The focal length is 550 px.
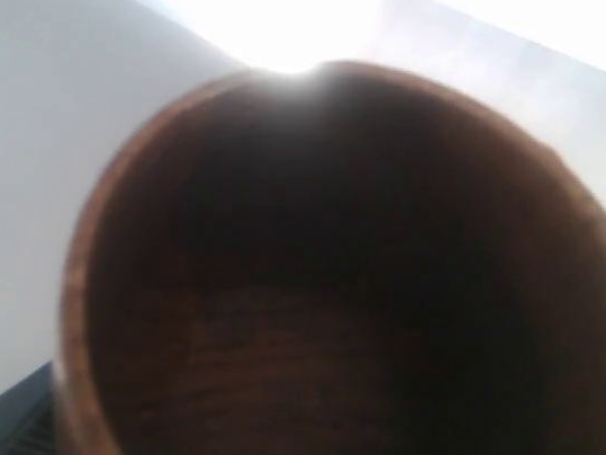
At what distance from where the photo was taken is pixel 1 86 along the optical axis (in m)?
0.85

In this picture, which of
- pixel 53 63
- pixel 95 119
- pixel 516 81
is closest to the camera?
pixel 516 81

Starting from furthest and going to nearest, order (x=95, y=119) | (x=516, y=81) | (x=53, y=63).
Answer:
(x=53, y=63)
(x=95, y=119)
(x=516, y=81)

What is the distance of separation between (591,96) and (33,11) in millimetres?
891

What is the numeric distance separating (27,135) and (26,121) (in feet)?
0.11

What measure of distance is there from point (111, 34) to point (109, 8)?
0.07m

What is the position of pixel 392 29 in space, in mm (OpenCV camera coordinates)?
(97, -213, 597)

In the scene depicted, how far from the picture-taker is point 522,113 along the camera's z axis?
546 mm

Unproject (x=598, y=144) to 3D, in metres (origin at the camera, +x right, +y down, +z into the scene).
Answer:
(0.272, -0.077, 0.523)

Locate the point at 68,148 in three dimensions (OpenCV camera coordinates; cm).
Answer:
(-32.1, -10.8, 74.8)

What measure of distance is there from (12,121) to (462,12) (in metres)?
0.63

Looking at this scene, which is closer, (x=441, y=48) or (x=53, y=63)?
(x=441, y=48)

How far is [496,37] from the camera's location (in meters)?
0.55

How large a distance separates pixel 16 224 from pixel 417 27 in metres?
0.52

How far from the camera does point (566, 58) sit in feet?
1.72

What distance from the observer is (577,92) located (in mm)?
527

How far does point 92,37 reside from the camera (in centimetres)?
90.0

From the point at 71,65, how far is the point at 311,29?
432 millimetres

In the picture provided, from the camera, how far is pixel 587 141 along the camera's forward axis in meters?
0.53

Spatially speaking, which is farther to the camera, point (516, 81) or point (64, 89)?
point (64, 89)

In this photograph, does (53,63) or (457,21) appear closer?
(457,21)

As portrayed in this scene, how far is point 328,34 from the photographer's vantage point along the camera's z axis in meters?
0.64

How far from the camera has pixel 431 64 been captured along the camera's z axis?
58.1 cm
